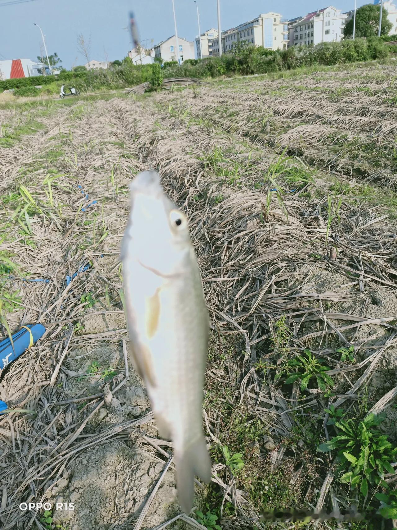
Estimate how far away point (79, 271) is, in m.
3.447
